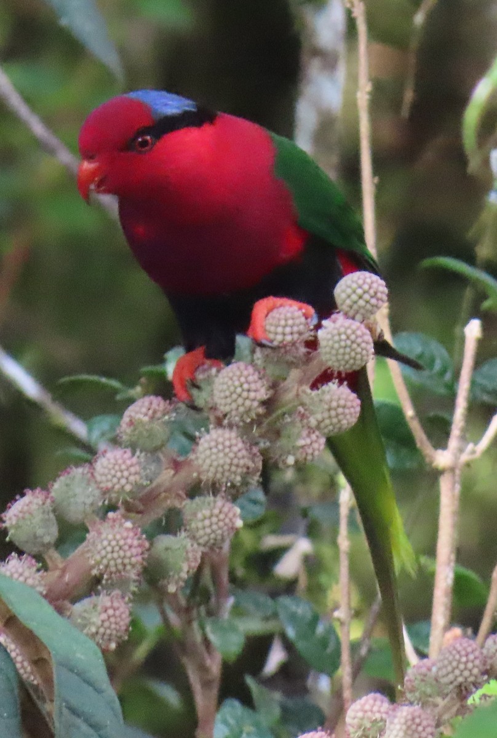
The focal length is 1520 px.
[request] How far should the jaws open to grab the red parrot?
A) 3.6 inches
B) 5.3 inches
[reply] A
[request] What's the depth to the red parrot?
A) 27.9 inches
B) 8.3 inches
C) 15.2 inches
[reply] A
